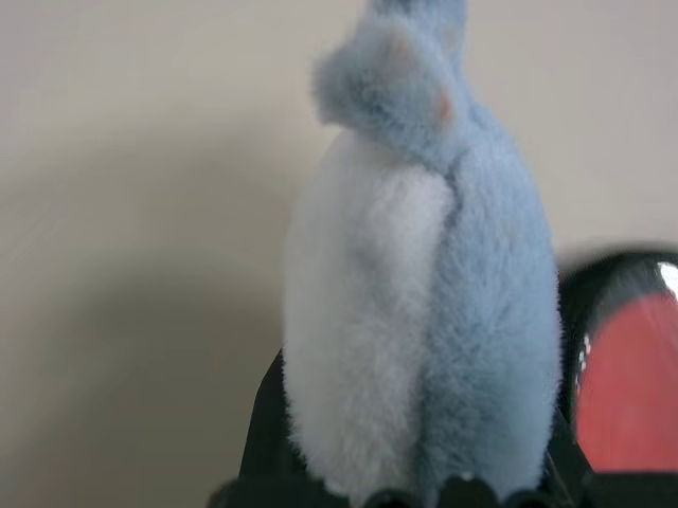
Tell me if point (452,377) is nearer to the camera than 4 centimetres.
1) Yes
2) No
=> 2
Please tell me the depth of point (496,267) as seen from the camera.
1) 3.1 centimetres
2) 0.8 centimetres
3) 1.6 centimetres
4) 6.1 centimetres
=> 4
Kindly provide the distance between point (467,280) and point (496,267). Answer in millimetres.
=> 5 millimetres
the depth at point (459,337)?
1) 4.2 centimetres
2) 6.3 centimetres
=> 2
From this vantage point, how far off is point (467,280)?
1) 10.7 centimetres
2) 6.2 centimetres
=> 2
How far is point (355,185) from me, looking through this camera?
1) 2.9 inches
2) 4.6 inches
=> 1
